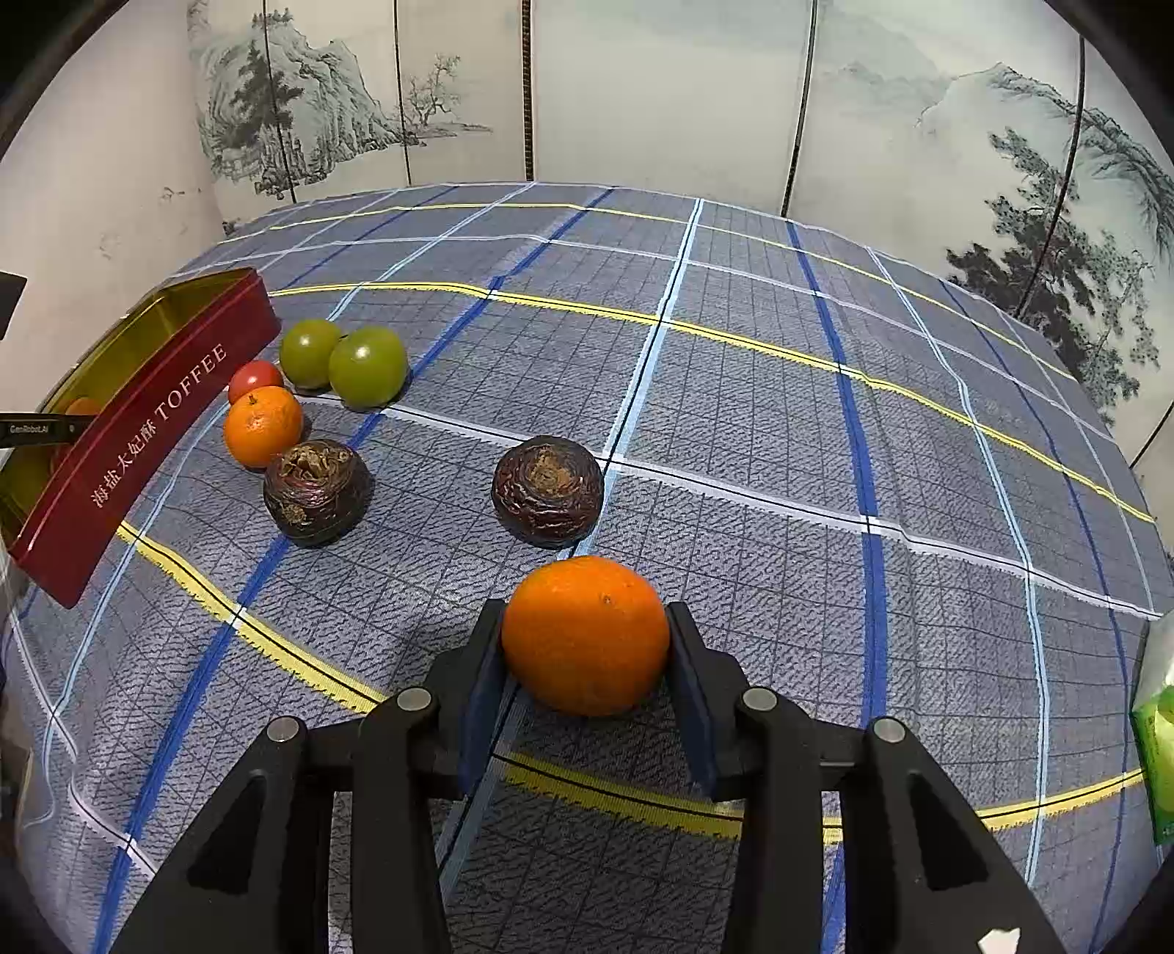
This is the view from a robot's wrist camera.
In relation to the dark fruit near [548, 485], is the small red tomato near [254, 376] right or left in the image?
Left.
Is the dark fruit near [548, 485] more than 0.014 m wide?
Yes.
